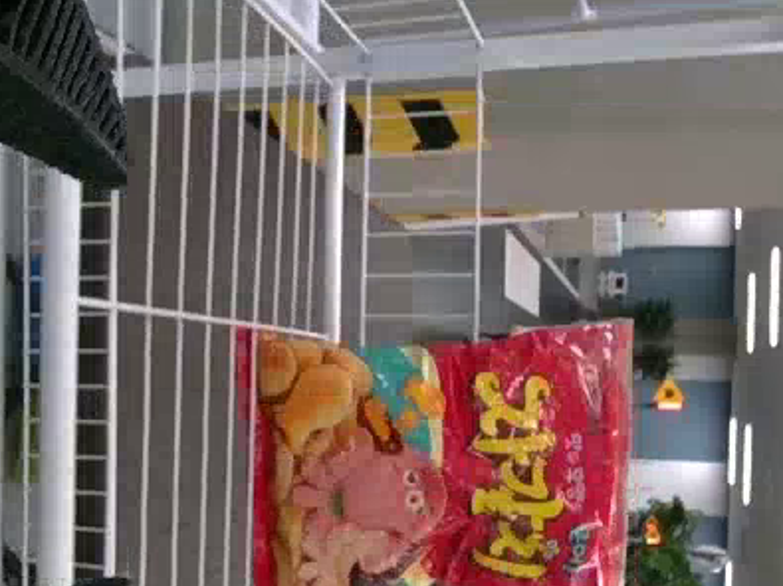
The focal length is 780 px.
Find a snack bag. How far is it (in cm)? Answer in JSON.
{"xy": [415, 466], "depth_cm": 40.6}
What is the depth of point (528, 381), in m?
0.430
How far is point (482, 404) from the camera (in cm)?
42.4
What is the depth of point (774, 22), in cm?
45.1
